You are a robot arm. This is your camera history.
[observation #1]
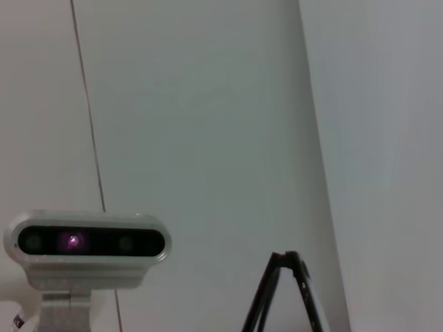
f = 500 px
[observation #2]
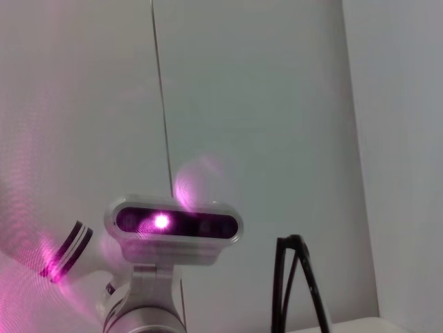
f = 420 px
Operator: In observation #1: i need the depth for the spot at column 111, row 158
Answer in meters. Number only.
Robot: 0.73
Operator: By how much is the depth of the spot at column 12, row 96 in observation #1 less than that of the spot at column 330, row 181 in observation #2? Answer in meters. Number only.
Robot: 0.12
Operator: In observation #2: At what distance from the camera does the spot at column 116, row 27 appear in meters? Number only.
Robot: 0.71
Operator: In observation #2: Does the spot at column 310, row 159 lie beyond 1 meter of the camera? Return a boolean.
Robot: False
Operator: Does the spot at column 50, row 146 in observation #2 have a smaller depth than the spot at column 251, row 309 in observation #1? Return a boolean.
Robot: True
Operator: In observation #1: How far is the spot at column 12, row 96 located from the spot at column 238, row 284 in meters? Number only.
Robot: 0.43
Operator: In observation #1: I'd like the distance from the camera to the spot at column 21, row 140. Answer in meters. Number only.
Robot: 0.69
